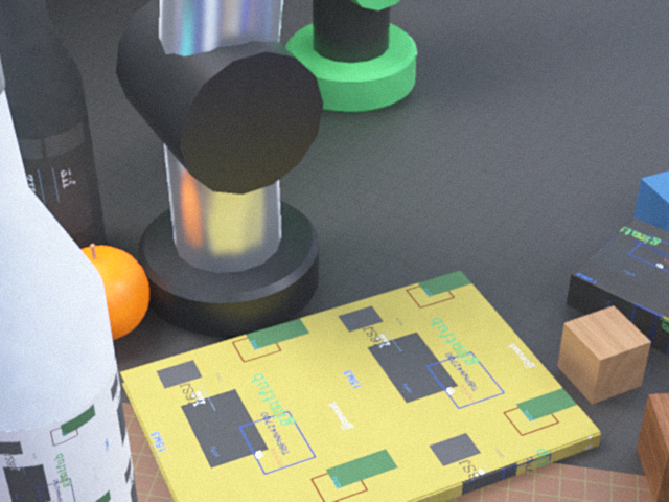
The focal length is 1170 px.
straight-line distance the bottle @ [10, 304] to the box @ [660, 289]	43 cm
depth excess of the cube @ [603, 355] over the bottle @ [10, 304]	23 cm
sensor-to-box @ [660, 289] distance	73 cm
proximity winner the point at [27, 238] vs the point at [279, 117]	the point at [27, 238]
